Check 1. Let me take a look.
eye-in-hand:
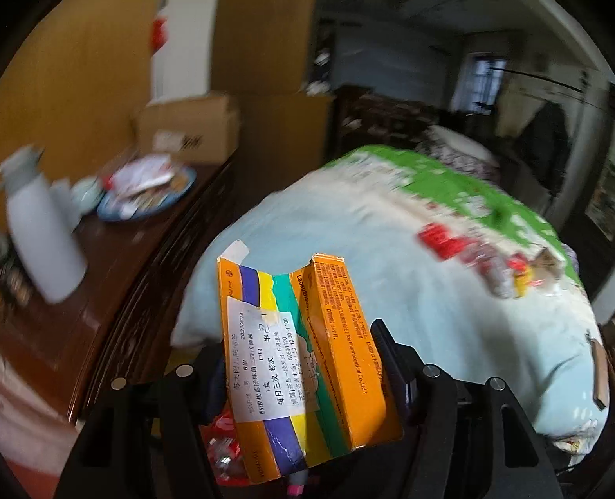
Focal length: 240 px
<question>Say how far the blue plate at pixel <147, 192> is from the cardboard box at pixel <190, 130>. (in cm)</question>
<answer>32.2 cm.</answer>
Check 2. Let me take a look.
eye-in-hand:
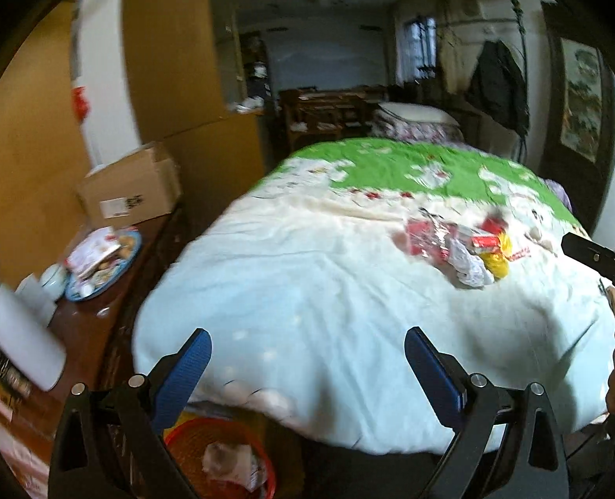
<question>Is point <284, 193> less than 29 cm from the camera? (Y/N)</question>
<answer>N.</answer>
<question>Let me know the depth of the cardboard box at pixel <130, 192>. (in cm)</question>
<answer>69.0 cm.</answer>
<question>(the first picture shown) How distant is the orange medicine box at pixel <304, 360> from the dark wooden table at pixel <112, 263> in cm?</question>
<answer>50.3 cm.</answer>
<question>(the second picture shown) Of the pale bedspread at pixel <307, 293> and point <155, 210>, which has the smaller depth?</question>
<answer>The pale bedspread at pixel <307, 293>.</answer>
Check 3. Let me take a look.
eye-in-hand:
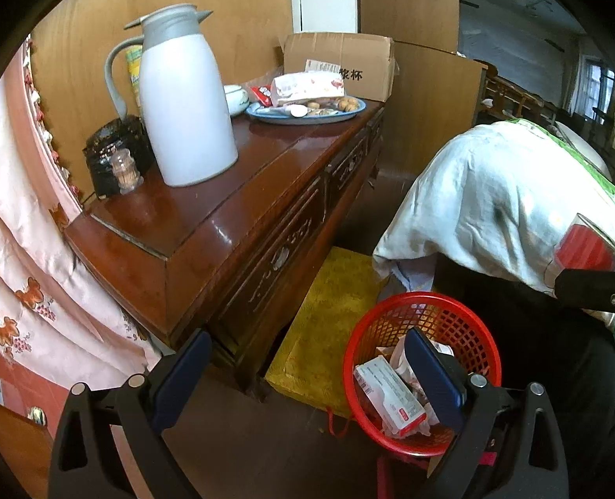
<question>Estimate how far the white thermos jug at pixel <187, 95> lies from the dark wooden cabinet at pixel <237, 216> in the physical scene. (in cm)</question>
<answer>19.6 cm.</answer>
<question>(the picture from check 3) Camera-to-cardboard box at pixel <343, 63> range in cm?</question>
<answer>65.0 cm.</answer>
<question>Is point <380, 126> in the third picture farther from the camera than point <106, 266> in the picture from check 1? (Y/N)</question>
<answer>Y.</answer>
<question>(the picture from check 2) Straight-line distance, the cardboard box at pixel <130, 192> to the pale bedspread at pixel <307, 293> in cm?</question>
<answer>82.1 cm.</answer>
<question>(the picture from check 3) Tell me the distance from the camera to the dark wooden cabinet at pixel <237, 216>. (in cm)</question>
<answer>28.4 cm.</answer>
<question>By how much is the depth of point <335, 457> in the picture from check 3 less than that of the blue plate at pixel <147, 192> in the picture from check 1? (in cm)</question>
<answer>13.2 cm.</answer>
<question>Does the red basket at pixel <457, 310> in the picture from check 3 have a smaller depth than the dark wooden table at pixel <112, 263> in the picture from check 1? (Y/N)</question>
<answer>Y.</answer>
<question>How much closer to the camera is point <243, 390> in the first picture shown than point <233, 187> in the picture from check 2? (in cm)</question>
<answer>92.8 cm.</answer>
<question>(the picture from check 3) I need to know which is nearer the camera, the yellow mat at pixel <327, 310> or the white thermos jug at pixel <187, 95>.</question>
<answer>The white thermos jug.</answer>
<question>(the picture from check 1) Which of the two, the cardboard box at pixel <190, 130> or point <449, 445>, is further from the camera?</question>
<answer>The cardboard box at pixel <190, 130>.</answer>
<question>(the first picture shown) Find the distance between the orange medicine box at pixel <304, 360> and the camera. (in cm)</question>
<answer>10.1 cm.</answer>
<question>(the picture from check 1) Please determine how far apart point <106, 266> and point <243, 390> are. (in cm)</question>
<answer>49.7 cm.</answer>
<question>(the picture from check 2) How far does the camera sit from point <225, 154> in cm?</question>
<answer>92.3 cm.</answer>
